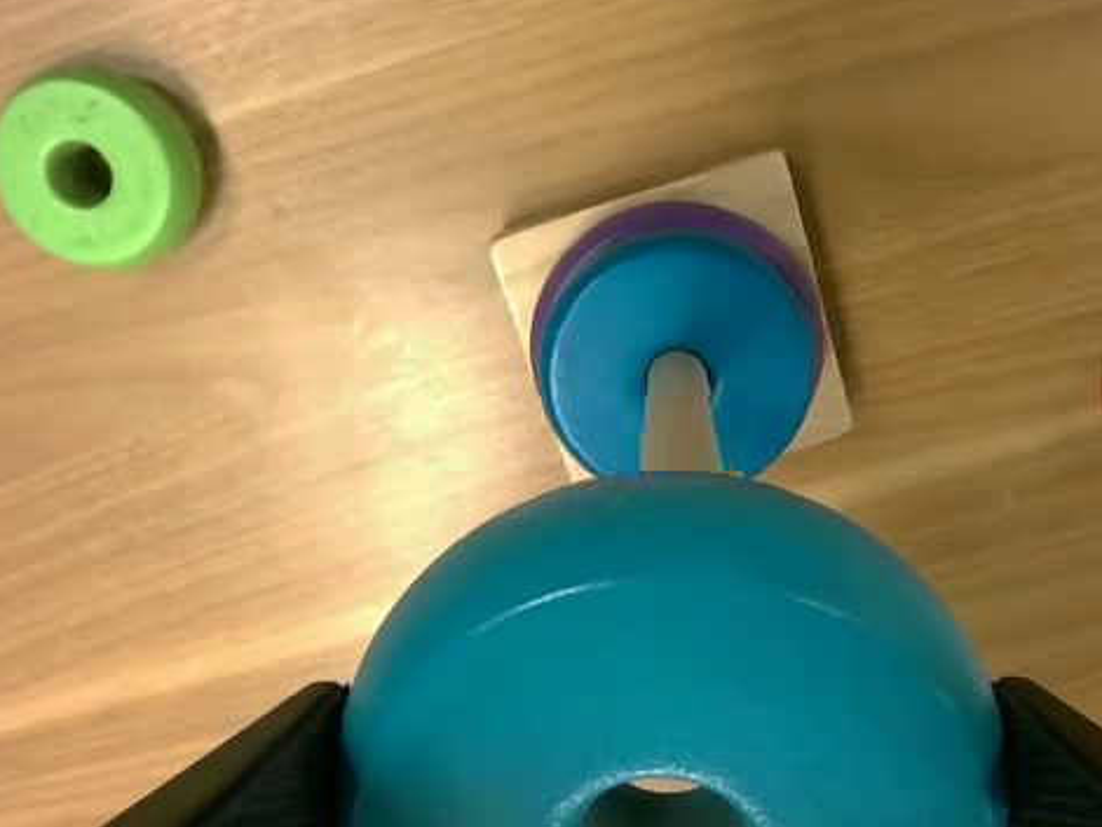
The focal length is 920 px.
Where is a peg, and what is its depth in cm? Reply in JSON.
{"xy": [678, 418], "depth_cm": 17.6}
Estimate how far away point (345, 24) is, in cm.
24.7
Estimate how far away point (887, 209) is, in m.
0.27
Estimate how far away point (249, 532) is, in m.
0.30
